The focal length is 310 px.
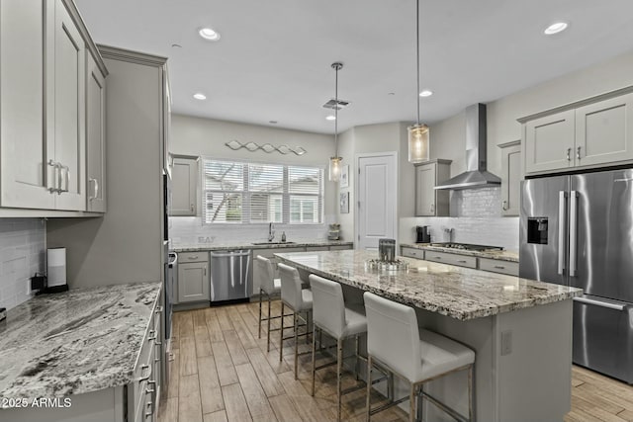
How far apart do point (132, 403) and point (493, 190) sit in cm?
463

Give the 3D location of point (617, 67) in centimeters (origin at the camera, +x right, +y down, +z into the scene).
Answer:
(297, -141, 308)

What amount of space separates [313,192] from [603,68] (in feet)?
14.1

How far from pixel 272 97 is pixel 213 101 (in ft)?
2.83

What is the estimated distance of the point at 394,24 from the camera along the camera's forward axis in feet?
8.59

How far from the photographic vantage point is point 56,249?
6.24ft

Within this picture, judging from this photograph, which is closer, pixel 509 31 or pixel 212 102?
pixel 509 31

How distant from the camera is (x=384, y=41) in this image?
2.87 m

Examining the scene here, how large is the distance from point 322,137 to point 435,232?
274 centimetres

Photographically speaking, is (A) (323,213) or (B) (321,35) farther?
(A) (323,213)

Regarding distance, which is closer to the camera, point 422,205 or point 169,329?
point 169,329

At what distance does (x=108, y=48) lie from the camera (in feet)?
6.75

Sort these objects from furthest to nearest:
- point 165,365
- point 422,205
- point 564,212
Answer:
point 422,205 > point 564,212 > point 165,365

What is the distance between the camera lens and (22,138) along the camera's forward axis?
1.01 metres

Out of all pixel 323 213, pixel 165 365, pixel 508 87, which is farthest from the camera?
pixel 323 213

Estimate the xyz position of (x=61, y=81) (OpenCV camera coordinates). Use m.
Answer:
(-1.09, -0.56, 1.34)

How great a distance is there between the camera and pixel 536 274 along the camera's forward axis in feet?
10.1

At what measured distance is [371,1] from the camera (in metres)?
2.34

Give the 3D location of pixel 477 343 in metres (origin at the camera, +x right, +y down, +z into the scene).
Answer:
(0.87, 0.72, 1.69)

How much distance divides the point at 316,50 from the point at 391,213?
3.05 meters

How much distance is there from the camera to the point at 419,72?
3510 millimetres

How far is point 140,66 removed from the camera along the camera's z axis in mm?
2146

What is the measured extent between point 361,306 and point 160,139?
1.96 m
